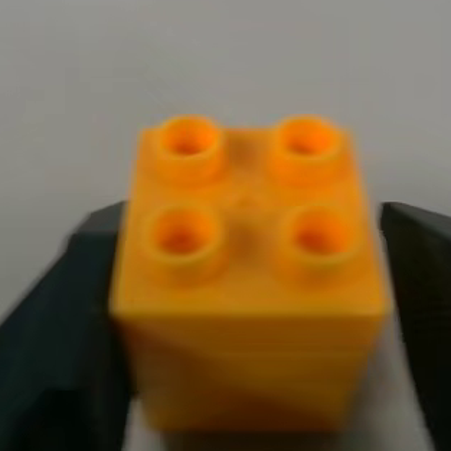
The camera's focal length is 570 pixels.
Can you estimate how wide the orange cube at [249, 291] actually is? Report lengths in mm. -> 34 mm
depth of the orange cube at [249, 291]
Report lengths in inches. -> 2.7 in
